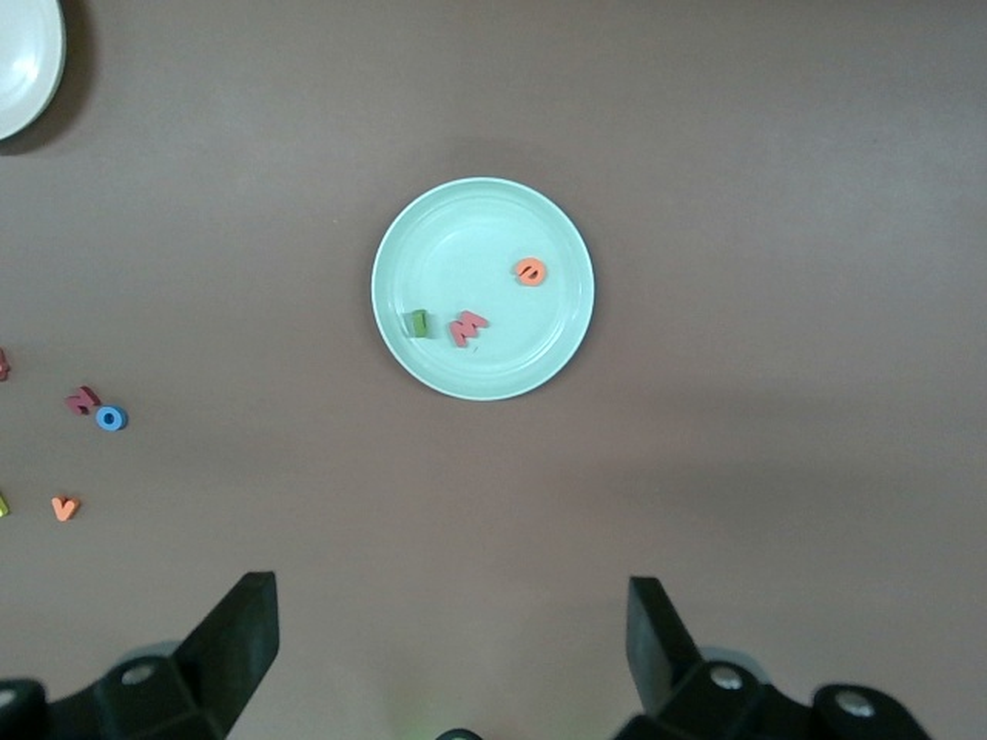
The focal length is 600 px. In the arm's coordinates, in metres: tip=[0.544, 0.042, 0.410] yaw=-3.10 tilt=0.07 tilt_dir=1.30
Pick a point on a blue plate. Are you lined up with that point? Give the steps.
Blue plate: at (451, 253)
Where the gripper would land: (491, 355)
Gap right in the picture ≈ -0.035 m
Gap up in the picture ≈ 0.095 m
Picture right, in the arm's axes = (cos(yaw), sin(yaw)) = (cos(-3.10), sin(-3.10)) = (-0.999, -0.042)
Picture up, in the arm's axes = (-sin(yaw), cos(yaw)) = (0.042, -0.999)
Move = gap right × picture right + gap up × picture up = -0.035 × (-0.999, -0.042) + 0.095 × (0.042, -0.999) = (0.039, -0.093) m
New position = tip + move = (0.544, 0.042) + (0.039, -0.093) = (0.583, -0.051) m
Distance to move = √(0.039² + (-0.093)²) = 0.101 m
Lined up (within 0.02 m)? 0.101 ≥ 0.02, so no
